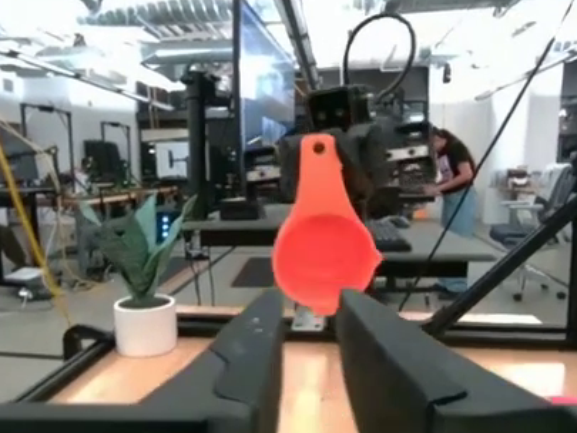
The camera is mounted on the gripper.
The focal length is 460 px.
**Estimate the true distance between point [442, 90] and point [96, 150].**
3.83 m

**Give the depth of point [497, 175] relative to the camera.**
4.88 m

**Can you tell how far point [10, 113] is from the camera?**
5.15 m

